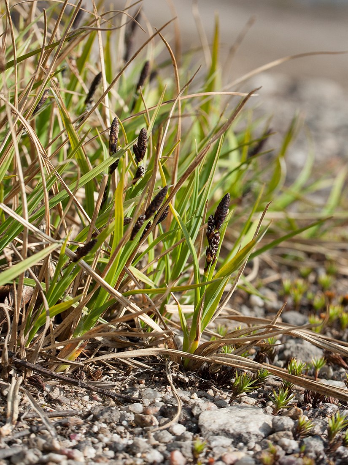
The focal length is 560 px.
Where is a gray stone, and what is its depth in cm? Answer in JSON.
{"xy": [236, 423], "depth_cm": 20.5}
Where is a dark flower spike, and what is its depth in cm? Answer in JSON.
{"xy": [130, 36], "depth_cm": 30.0}
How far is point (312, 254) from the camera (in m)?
0.375
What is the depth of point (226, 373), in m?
0.227
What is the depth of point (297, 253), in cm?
36.5
